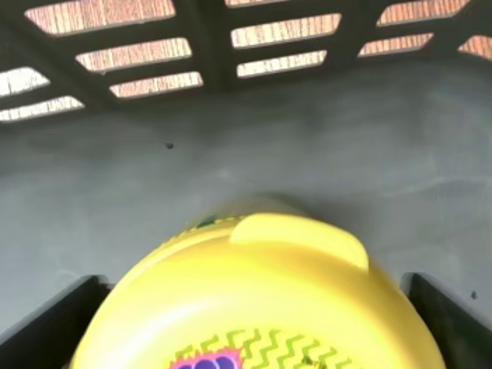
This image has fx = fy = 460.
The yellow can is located 3 cm from the end effector's fingertips.
